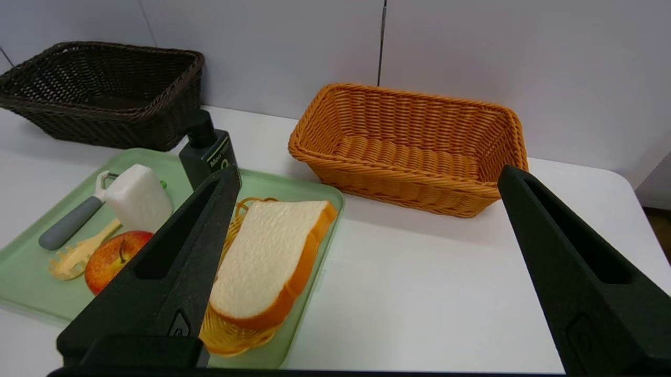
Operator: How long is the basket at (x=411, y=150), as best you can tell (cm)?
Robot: 29.3 cm.
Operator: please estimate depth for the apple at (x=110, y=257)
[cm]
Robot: 32.8 cm.
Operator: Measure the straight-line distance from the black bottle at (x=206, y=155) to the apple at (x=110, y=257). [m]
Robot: 0.142 m.
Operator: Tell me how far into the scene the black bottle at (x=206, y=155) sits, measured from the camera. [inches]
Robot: 15.5 in.
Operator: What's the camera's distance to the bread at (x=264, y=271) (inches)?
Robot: 12.5 in.
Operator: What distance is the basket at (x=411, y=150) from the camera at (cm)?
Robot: 55.6 cm.
